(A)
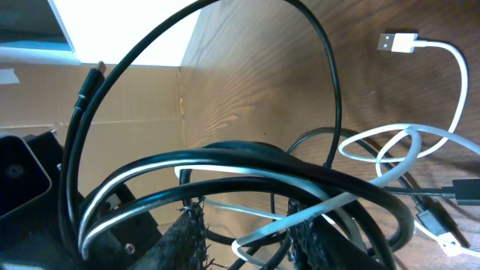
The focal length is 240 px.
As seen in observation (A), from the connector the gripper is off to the left.
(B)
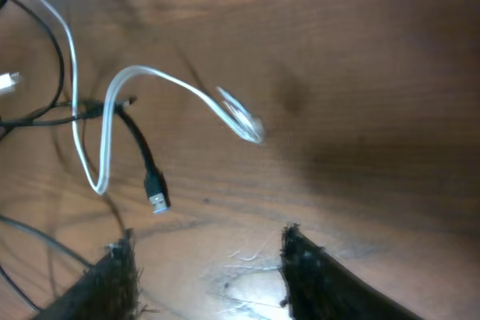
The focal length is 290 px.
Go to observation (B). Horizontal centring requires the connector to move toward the right.
